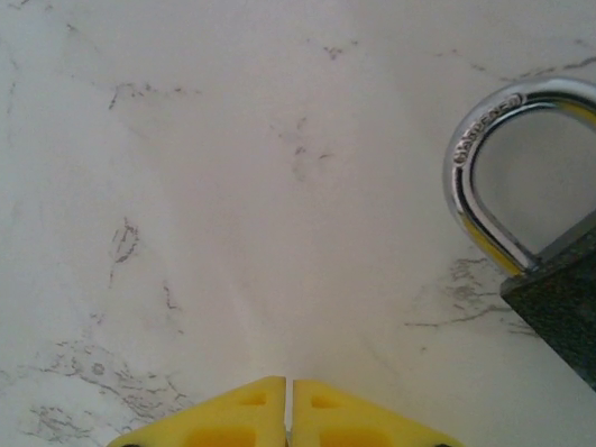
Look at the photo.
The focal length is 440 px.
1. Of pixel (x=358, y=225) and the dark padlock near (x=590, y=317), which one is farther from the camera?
Pixel (x=358, y=225)
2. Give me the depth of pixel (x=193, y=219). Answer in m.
0.104 metres
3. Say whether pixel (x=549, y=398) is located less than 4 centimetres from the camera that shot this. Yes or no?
No
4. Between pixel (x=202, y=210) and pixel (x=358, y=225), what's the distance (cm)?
3.8 centimetres
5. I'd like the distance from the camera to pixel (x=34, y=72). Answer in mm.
121 millimetres
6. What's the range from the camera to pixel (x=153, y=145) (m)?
0.106 metres
